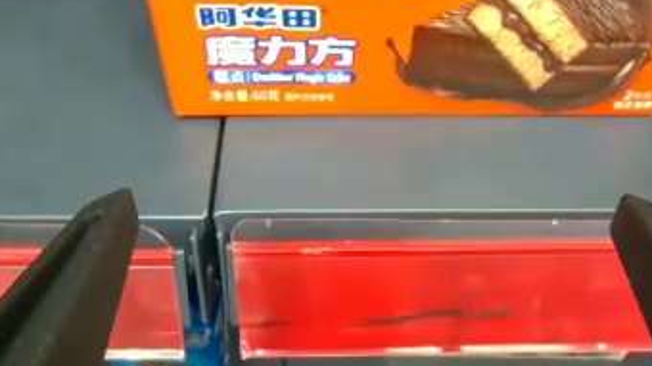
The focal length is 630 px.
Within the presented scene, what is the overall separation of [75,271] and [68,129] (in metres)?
0.137

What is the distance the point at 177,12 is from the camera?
19.0 centimetres

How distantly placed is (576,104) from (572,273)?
6.2cm

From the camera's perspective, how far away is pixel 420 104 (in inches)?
8.50

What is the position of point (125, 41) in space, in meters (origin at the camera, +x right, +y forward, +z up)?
(-0.078, 0.250, 0.055)

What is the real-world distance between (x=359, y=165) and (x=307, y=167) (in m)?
0.017

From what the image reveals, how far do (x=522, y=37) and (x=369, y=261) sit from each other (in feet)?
0.277

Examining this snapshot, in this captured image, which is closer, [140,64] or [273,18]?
[273,18]

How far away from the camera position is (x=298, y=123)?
21.8 cm

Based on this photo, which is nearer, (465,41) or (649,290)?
(649,290)

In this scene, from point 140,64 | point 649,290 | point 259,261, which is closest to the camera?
point 649,290

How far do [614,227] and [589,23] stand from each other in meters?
0.094

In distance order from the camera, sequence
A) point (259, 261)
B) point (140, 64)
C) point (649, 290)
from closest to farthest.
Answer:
point (649, 290)
point (259, 261)
point (140, 64)

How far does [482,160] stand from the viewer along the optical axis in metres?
0.206

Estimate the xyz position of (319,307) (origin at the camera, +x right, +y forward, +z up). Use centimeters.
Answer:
(-0.2, 19.3, -3.9)

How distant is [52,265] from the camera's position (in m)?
0.096

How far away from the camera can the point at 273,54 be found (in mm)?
201

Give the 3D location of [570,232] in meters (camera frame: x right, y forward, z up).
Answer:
(0.074, 0.188, -0.015)

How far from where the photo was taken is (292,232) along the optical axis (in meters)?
0.190

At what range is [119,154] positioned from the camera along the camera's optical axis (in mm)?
212

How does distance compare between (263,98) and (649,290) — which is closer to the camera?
(649,290)

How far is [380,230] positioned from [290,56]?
0.205 feet

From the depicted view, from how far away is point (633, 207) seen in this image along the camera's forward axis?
0.377 ft
